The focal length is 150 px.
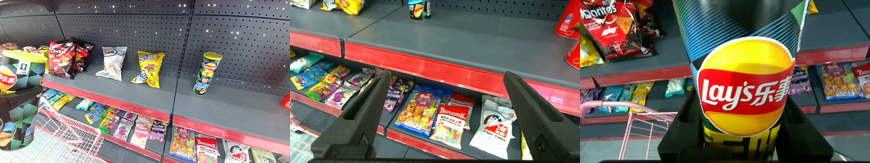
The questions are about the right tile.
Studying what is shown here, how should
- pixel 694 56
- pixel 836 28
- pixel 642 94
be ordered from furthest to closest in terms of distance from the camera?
pixel 642 94
pixel 836 28
pixel 694 56

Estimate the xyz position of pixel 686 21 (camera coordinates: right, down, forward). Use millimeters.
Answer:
(-14, -22, 52)

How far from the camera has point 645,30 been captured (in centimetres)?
52.4

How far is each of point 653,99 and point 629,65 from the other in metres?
0.438

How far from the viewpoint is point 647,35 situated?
53.4 centimetres

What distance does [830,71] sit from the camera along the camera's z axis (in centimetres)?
73.9

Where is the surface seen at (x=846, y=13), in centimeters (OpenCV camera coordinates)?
(34.9, -20.2, 42.3)

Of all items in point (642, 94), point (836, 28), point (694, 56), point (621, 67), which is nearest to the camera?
point (694, 56)

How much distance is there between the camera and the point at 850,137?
98.3cm

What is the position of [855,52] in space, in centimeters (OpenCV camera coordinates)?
(32.6, -7.9, 36.8)

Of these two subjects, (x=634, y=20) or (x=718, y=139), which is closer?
(x=718, y=139)

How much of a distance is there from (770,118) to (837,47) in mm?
419

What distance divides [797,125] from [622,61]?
625 mm

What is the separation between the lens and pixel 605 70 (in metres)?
0.532

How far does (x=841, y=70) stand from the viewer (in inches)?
28.79

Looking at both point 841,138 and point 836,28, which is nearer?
point 836,28

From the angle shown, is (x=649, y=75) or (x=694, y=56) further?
(x=649, y=75)

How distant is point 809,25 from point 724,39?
0.478m

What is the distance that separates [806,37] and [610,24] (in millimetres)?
585

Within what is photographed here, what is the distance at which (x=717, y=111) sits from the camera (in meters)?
0.060

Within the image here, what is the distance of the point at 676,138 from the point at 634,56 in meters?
0.527

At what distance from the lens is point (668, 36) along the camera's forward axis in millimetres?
553

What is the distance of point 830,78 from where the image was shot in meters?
0.725
